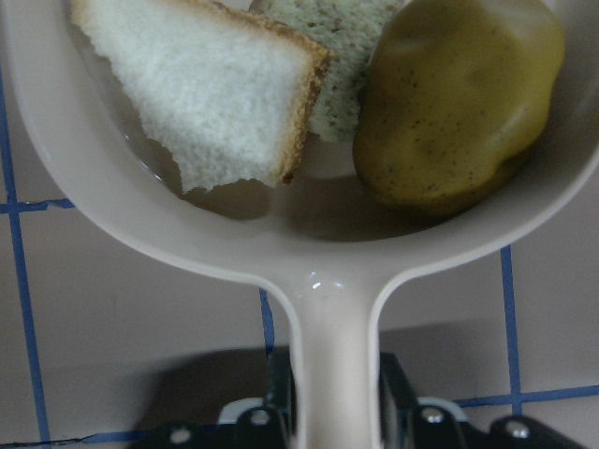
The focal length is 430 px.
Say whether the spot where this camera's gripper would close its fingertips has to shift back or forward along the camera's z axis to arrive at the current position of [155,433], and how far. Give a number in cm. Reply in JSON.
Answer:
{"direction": "back", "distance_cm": 5.5}

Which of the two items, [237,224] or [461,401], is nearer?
[237,224]

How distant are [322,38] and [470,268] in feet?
0.978

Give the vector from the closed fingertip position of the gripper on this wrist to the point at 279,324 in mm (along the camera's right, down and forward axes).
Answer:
(-33, 40, 272)

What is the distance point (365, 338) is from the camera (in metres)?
0.150

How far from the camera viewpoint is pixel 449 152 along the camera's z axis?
0.604 feet

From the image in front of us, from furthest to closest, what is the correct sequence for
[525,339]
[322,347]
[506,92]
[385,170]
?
1. [525,339]
2. [385,170]
3. [506,92]
4. [322,347]

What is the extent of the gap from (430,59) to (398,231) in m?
0.082

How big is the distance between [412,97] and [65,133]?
147 mm

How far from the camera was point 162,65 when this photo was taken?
0.663 ft

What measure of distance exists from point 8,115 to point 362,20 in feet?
1.264

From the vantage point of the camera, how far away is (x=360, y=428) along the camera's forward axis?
0.146 metres

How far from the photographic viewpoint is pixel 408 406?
12.2 cm

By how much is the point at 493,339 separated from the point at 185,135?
36.4 centimetres

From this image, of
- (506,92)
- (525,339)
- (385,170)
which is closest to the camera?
(506,92)

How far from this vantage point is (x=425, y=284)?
0.428m

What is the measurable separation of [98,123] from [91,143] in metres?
0.014

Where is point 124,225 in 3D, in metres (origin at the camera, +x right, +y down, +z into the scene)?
(-0.070, 0.000, 0.173)

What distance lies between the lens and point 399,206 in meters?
0.203

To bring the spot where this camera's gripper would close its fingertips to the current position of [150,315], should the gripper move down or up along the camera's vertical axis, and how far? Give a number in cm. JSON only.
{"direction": "down", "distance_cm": 3.1}

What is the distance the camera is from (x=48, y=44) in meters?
0.184

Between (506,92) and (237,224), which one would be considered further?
(237,224)

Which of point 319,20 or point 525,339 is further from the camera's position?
point 525,339

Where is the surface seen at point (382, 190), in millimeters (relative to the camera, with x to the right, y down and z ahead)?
(38, -17, 201)

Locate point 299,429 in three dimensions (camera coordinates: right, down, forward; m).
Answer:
(0.000, 0.070, 0.149)

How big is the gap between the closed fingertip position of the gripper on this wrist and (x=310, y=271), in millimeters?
42

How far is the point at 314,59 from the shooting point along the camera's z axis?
0.201m
